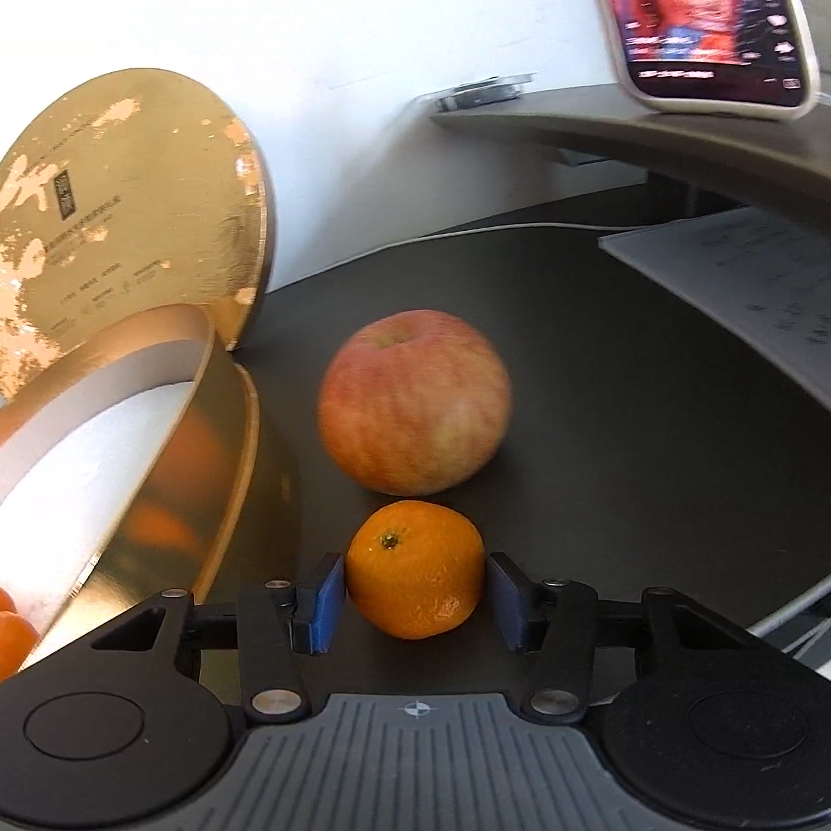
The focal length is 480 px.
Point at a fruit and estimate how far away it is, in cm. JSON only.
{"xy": [414, 405], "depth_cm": 17.1}
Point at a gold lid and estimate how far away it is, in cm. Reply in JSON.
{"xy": [130, 200], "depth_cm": 31.0}
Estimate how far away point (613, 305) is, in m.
0.280
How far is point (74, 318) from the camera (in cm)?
33.8
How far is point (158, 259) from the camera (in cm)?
33.0
